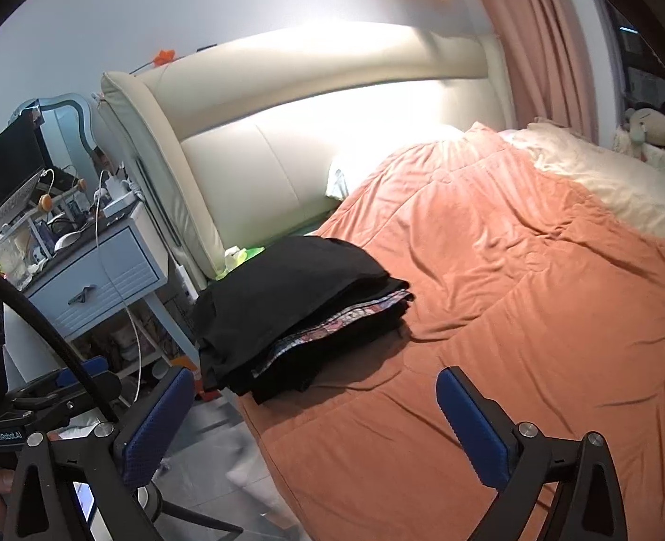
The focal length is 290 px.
How far into the scene is the spot at pixel <366, 118>, counting from the camera? -> 977 millimetres
Distance from the spot at pixel <339, 292> to the spot at pixel <366, 118>? -> 803 millimetres
How much farther away does the spot at pixel <328, 68> sit than the spot at pixel <339, 292>? -> 409 millimetres
From where this photo was taken, how far away is the spot at pixel <507, 286>? -> 493 millimetres
For this image, is the spot at pixel <273, 217> less than 1900 millimetres away from the camera? True or false? -> true
From this vantage point, how far off is the spot at pixel <412, 220>? -> 658 millimetres
